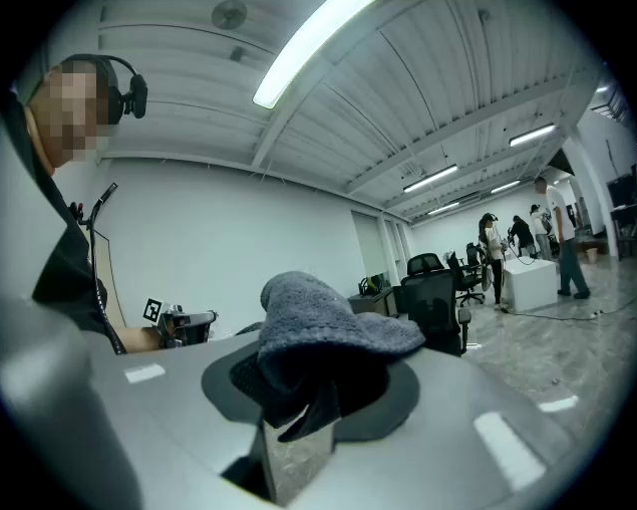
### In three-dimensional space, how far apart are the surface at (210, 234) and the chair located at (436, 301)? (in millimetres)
2421

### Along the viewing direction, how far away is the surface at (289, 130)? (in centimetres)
153.1

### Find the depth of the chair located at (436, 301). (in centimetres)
117.0

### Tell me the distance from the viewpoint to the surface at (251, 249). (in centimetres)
175.0

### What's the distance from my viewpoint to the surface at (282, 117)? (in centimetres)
116.9

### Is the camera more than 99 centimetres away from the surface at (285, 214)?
yes

